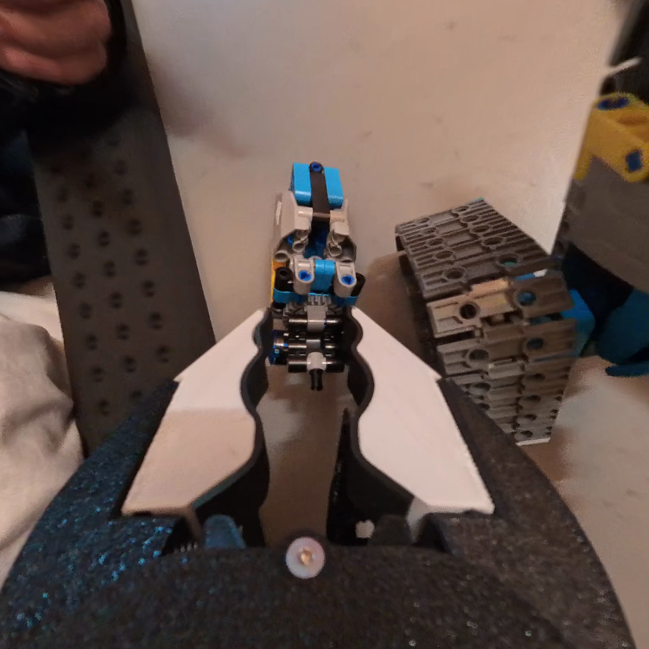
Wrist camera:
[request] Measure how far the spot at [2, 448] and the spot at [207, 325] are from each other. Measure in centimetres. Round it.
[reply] 12 centimetres.
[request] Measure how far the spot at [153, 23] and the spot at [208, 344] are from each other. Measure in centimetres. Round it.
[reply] 24 centimetres.
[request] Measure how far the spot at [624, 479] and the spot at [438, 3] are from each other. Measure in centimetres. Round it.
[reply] 27 centimetres.
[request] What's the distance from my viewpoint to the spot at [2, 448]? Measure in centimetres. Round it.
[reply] 16 centimetres.
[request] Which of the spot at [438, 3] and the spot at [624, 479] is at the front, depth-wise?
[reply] The spot at [624, 479].
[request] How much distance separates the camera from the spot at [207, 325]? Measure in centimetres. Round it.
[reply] 21 centimetres.
